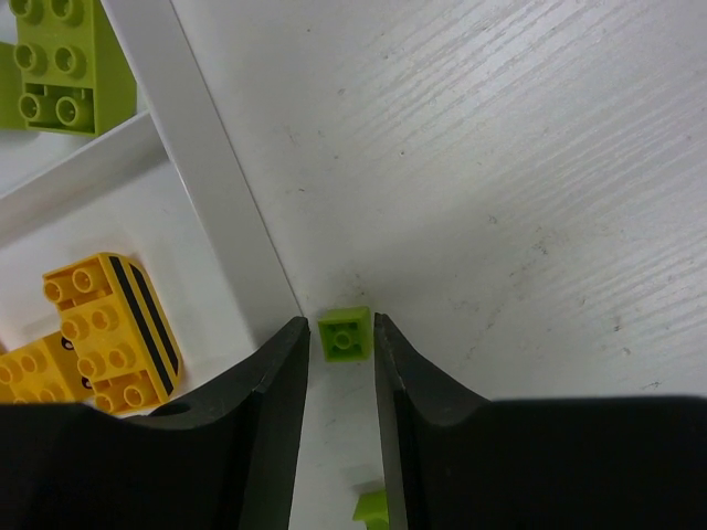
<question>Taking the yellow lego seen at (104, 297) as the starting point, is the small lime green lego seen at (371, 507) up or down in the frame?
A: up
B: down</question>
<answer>B: down</answer>
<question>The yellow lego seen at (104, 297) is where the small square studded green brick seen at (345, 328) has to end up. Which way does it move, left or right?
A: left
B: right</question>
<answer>A: left</answer>
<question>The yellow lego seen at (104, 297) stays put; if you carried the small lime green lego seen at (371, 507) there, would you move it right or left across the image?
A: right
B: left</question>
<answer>B: left</answer>
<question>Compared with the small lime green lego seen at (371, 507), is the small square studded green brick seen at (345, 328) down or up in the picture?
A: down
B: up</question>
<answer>B: up</answer>
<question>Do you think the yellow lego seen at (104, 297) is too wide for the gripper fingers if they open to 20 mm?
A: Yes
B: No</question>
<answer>A: Yes</answer>
